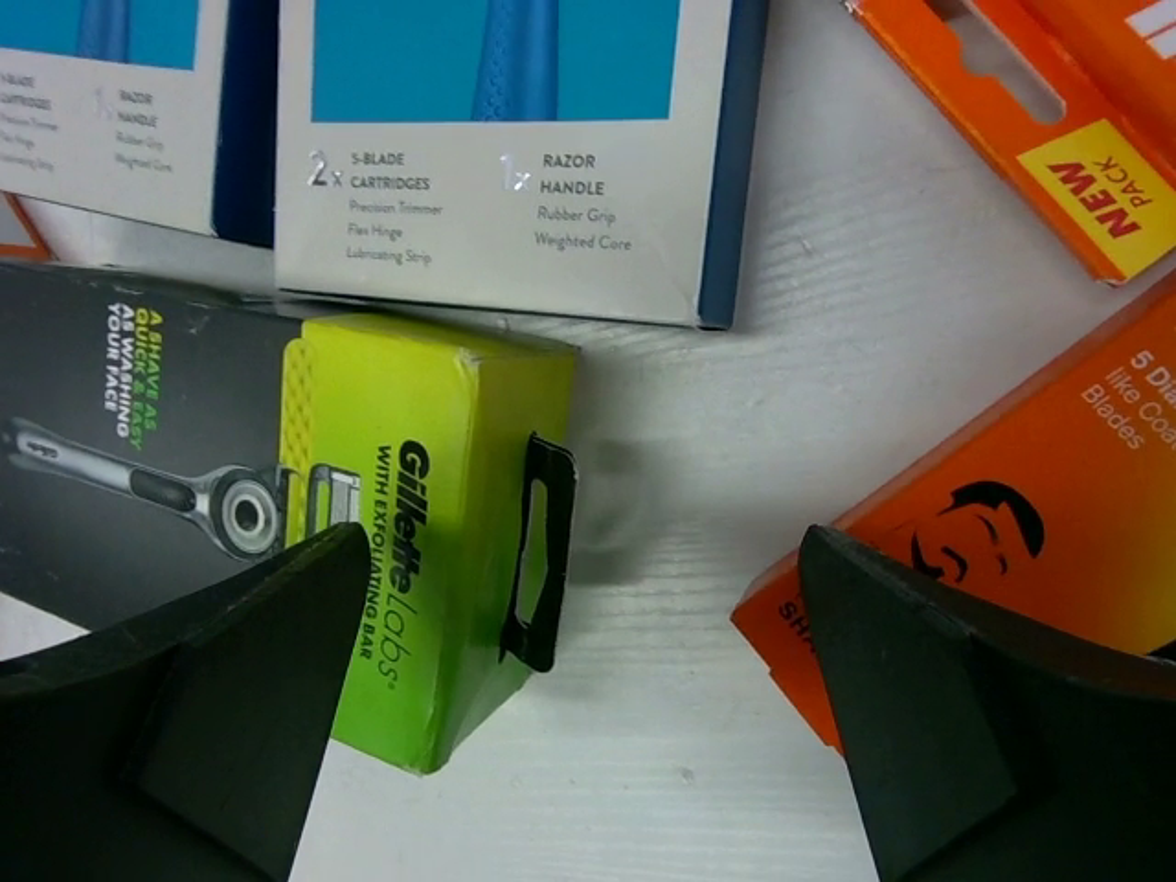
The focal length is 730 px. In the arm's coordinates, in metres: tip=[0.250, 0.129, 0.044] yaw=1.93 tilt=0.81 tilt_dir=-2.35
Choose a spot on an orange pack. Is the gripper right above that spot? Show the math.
Orange pack: at (1096, 169)
Spot straight below the gripper: (641, 486)
Gap right in the image ≈ 0.092 m
Gap up in the image ≈ 0.070 m
Image right, in the arm's axes = (cos(yaw), sin(yaw)) = (cos(1.93), sin(1.93)) = (-0.352, 0.936)
Image up, in the arm's axes = (-sin(yaw), cos(yaw)) = (-0.936, -0.352)
Move = gap right * image right + gap up * image up = 0.092 * (-0.352, 0.936) + 0.070 * (-0.936, -0.352) = (-0.098, 0.061) m
Target = tip + move = (0.250, 0.129) + (-0.098, 0.061) = (0.152, 0.190) m
Length of the move = sqrt((-0.098)^2 + 0.061^2) = 0.115 m
Lined up (within 0.02 m)? 0.115 >= 0.02, so no
